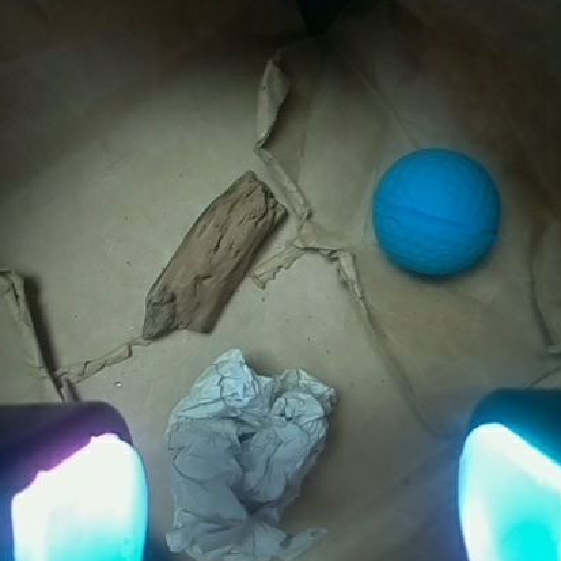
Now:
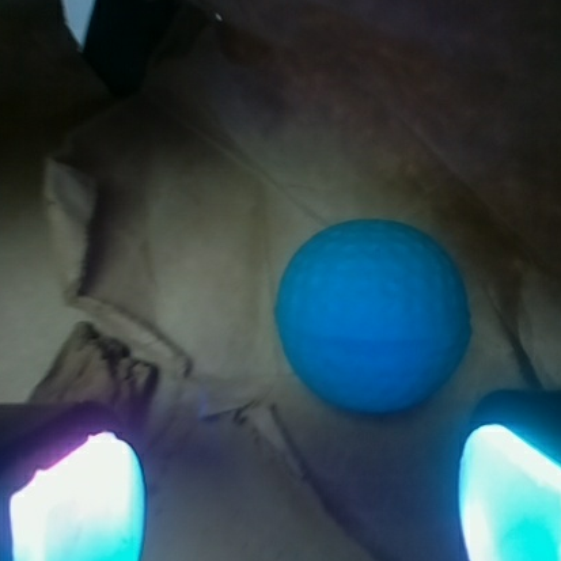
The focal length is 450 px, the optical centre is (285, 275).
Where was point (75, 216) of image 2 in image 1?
[274, 100]
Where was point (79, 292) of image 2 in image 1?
[262, 146]
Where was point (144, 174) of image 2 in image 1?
[315, 88]
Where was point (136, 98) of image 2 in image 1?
[323, 37]
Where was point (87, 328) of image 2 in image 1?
[253, 175]
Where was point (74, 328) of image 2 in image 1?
[244, 173]
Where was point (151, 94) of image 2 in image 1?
[334, 36]
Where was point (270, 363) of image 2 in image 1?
[359, 232]
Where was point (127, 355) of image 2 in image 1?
[273, 197]
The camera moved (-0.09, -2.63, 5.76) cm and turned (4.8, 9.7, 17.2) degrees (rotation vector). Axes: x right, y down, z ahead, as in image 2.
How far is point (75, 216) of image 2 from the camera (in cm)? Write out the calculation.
Same point in image 1: (274, 100)
Lens distortion: small
Corrected for the turn = (274, 100) rotated by (-4.8, -9.7, -17.2) degrees = (153, 160)
Disparity in x = 153 - 75 = 78 px
Pixels from centre = 153 - 285 = -132 px
Depth = (focal length · move right - pixels from centre · move ahead) / disparity = (450 · (-0.09) - (-132) · 5.76) / 78 = (-40.5 - (-760.32)) / 78 = 719.82 / 78 = 9.2 cm
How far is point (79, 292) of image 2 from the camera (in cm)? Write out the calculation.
Same point in image 1: (262, 146)
Lens distortion: small
Corrected for the turn = (262, 146) rotated by (-4.8, -9.7, -17.2) degrees = (154, 206)
Disparity in y = 206 - 292 = -86 px
Pixels from centre = 206 - 275 = -69 px
Depth = (focal length · move down - pixels from centre · move ahead) / disparity = (450 · (-2.63) - (-69) · 5.76) / (-86) = (-1183.5 - (-397.44)) / (-86) = -786.06 / (-86) = 9.1 cm
